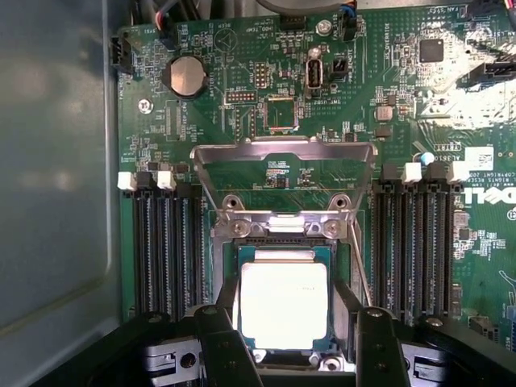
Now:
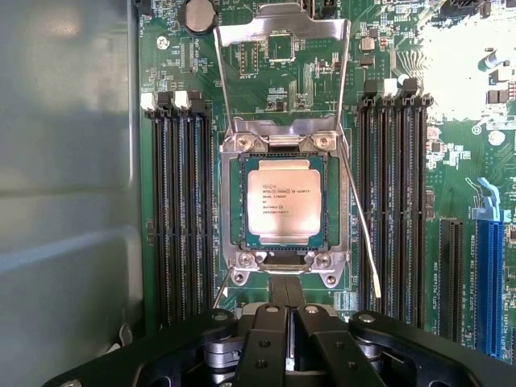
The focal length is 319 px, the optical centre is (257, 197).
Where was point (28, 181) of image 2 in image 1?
out of view
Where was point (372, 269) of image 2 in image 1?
hidden
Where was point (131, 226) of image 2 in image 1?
[110, 317]
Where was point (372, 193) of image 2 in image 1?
[389, 286]
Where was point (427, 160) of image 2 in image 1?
[454, 249]
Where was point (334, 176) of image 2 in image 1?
[345, 266]
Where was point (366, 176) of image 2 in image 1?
[382, 267]
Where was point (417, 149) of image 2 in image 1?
[442, 238]
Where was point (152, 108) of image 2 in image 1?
[132, 189]
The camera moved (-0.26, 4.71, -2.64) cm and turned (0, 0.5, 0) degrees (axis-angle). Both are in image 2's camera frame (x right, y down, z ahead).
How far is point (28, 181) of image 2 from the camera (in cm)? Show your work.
Same point in image 1: out of view, so can't triangulate
Depth by eye ≈ 11.9 cm
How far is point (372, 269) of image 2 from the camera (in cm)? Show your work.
Same point in image 1: hidden, so can't triangulate
Depth by eye ≈ 18.5 cm
